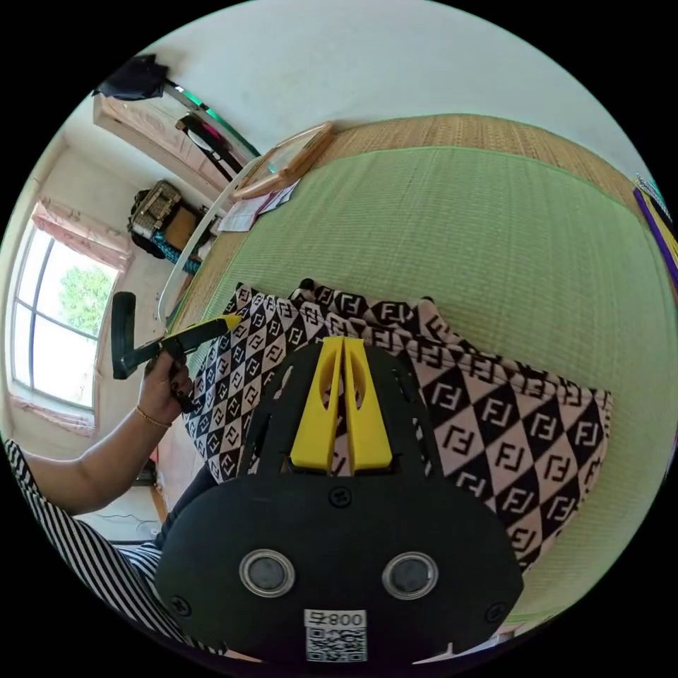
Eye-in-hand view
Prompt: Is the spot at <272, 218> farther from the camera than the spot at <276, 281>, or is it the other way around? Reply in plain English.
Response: Probably the spot at <272, 218>.

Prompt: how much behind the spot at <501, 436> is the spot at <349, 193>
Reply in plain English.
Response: 9.2 in more distance.

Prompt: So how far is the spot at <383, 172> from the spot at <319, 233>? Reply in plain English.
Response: About 8.6 in apart.

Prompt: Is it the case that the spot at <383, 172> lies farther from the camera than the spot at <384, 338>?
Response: Yep

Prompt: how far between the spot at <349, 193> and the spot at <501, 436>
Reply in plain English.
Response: Just about 20.3 in.

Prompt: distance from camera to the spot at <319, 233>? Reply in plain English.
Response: Somewhere near 14.9 in.

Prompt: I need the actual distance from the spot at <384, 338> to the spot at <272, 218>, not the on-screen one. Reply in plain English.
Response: Looks like 21.7 in.

